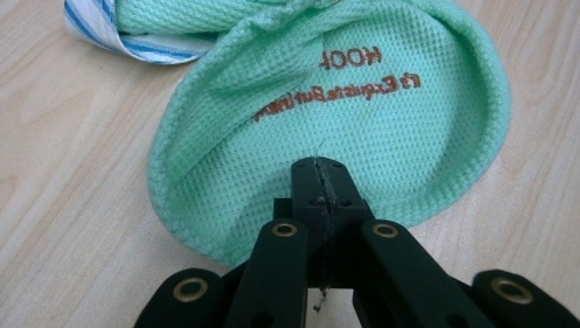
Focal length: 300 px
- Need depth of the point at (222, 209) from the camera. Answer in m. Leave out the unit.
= 0.092
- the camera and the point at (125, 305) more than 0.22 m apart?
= no
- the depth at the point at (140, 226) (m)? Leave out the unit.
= 0.105
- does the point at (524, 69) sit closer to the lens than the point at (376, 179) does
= no
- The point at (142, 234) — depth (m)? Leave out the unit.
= 0.104
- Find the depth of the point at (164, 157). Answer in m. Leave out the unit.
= 0.089
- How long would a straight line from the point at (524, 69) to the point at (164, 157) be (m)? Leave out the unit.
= 0.164
